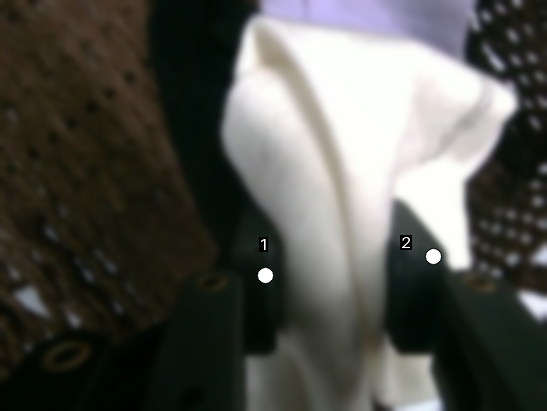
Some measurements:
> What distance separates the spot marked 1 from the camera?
7.8 centimetres
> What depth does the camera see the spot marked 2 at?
7.5 centimetres
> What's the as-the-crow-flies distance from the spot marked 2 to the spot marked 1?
3.5 centimetres
